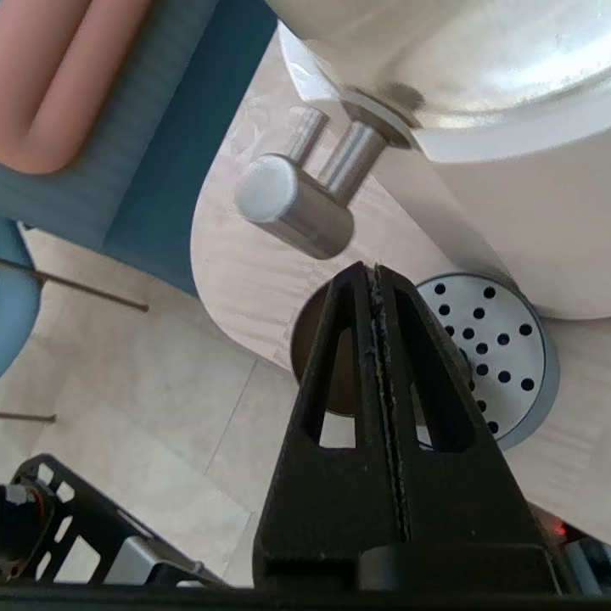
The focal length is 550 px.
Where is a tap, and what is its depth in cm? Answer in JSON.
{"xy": [293, 208], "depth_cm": 18.8}
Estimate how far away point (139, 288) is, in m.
1.778
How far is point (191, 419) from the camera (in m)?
1.536
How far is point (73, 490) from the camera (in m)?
0.690
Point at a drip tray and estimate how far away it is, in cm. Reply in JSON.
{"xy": [504, 349], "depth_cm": 34.5}
